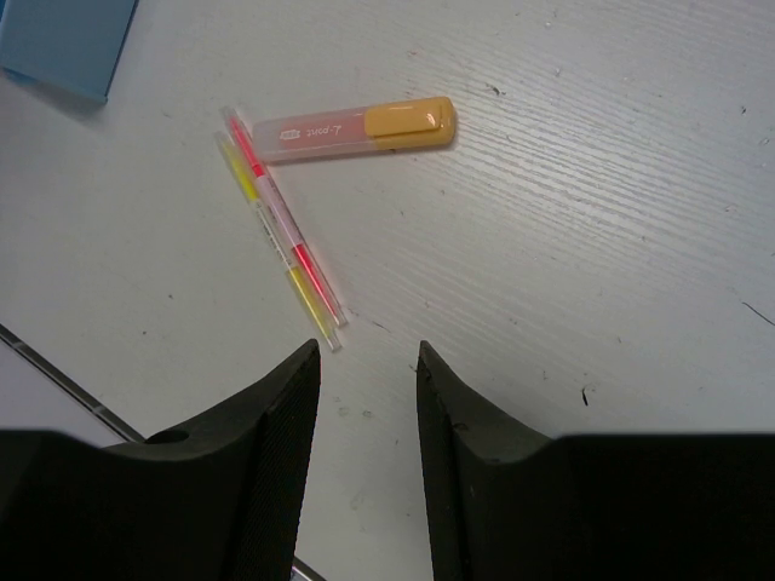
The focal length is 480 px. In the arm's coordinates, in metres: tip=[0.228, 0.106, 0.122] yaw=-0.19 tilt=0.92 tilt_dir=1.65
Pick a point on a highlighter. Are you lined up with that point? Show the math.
Highlighter: pixel (407, 124)
Where the gripper would land if lowered vertically: (446, 326)
Gap right in the image ≈ -0.018 m
Gap up in the image ≈ 0.104 m
Image right, in the arm's axes = (cos(yaw), sin(yaw)) = (cos(-0.19), sin(-0.19)) = (0.982, -0.189)
Image up, in the arm's axes = (-sin(yaw), cos(yaw)) = (0.189, 0.982)
Move = gap right × image right + gap up × image up = -0.018 × (0.982, -0.189) + 0.104 × (0.189, 0.982) = (0.002, 0.106) m
New position = tip + move = (0.228, 0.106) + (0.002, 0.106) = (0.230, 0.212) m
Distance to move = √(0.002² + 0.106²) = 0.106 m
Lined up (within 0.02 m)? 0.106 ≥ 0.02, so no
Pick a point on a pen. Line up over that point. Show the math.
Pen: pixel (233, 156)
Where the gripper would land if lowered vertically: (446, 326)
Gap right in the image ≈ -0.135 m
Gap up in the image ≈ 0.101 m
Image right, in the arm's axes = (cos(yaw), sin(yaw)) = (cos(-0.19), sin(-0.19)) = (0.982, -0.189)
Image up, in the arm's axes = (-sin(yaw), cos(yaw)) = (0.189, 0.982)
Move = gap right × image right + gap up × image up = -0.135 × (0.982, -0.189) + 0.101 × (0.189, 0.982) = (-0.113, 0.125) m
New position = tip + move = (0.228, 0.106) + (-0.113, 0.125) = (0.115, 0.231) m
Distance to move = √((-0.113)² + 0.125²) = 0.169 m
Lined up already (within 0.02 m)? 0.169 ≥ 0.02, so no
